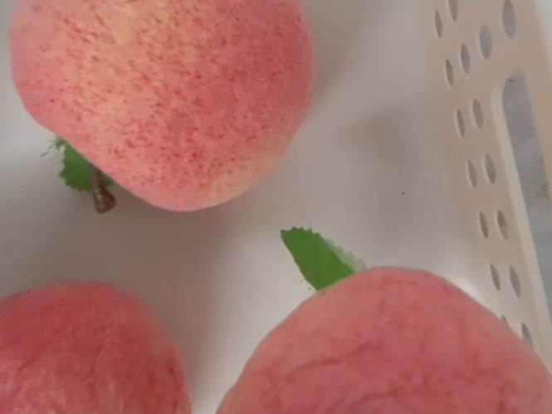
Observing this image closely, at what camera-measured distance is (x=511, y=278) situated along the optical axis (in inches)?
6.04

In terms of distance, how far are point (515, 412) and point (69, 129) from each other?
10.9cm

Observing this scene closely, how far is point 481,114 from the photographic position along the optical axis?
0.15 m

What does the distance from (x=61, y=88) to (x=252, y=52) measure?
0.137ft

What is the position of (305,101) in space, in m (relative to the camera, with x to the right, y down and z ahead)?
(0.008, -0.025, 0.143)

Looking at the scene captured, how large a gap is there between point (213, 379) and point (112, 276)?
0.143ft

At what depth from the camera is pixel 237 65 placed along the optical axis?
13.0 cm

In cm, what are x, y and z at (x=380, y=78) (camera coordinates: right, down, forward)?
(3.7, -4.2, 18.8)

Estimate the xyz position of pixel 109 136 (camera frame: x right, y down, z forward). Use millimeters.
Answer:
(-35, -15, 134)

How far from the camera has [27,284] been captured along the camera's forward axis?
19.2 cm

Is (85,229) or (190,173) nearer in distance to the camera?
(190,173)

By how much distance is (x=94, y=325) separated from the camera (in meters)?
0.14

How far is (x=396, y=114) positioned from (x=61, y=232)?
112mm

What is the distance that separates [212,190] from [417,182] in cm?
7.5

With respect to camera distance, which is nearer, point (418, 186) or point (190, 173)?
point (190, 173)

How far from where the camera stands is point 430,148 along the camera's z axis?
186 millimetres

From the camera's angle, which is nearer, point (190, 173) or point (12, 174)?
point (190, 173)

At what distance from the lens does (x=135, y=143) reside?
134 millimetres

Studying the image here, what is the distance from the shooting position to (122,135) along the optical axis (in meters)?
0.13

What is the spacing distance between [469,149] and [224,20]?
0.08 meters

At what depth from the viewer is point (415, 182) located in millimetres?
185
